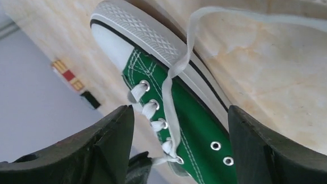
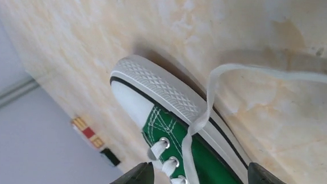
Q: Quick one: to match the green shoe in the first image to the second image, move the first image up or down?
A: down
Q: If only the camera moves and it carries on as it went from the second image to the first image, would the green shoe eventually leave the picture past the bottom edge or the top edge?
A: the top edge
